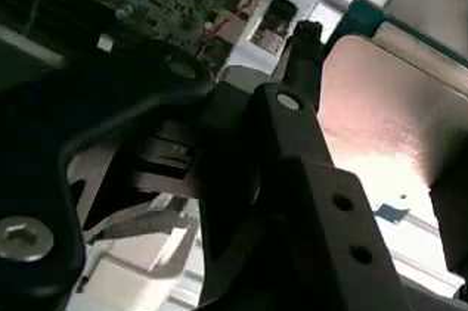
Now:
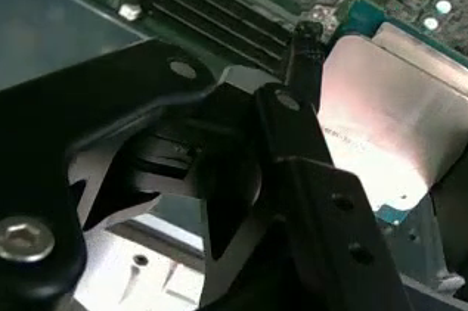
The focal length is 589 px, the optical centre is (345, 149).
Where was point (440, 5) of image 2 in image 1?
out of view
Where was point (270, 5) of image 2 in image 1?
out of view
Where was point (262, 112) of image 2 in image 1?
on the gripper
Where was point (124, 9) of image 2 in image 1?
out of view
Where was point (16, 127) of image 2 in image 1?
on the gripper
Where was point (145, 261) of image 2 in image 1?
out of view
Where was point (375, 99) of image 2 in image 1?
moved
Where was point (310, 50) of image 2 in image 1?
on the gripper
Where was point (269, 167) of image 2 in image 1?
on the gripper
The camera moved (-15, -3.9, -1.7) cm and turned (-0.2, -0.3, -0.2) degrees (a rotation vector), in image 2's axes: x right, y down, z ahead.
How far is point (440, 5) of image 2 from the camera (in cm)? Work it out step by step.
In image 1: out of view, so can't triangulate
Depth ≈ 33.2 cm
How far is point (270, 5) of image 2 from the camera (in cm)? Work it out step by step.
In image 1: out of view, so can't triangulate
Depth ≈ 34.4 cm
